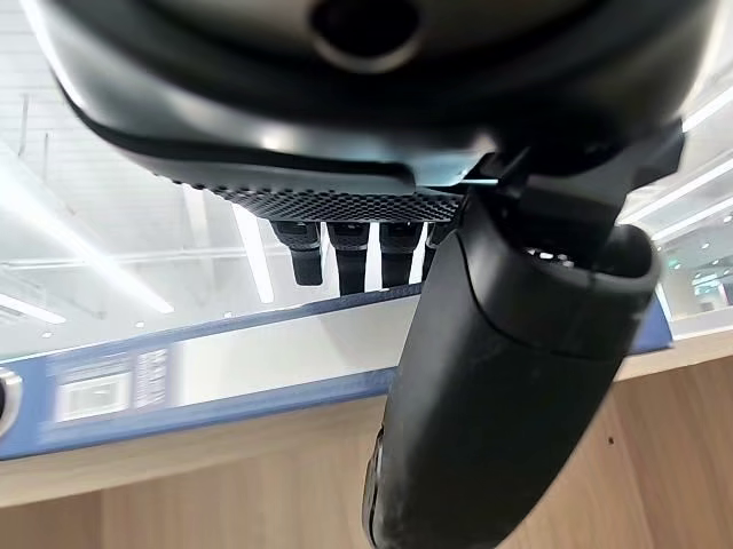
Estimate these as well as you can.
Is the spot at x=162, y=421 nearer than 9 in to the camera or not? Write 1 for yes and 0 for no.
1

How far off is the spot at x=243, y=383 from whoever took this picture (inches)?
4 in.

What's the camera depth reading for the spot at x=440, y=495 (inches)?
3 in.

